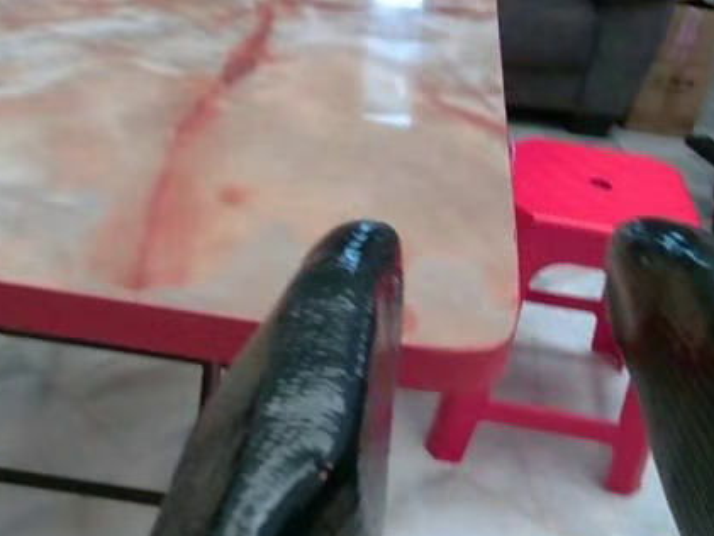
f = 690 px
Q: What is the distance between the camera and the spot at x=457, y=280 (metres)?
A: That's 0.227 m.
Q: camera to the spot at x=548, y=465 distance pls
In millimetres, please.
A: Its depth is about 1037 mm.
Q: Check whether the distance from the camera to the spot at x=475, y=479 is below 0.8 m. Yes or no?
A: no
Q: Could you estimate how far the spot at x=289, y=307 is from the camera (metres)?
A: It's 0.071 m away.
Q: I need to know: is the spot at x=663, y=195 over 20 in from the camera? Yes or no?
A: yes
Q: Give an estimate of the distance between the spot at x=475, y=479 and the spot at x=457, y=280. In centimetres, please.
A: Close to 85.5 cm.
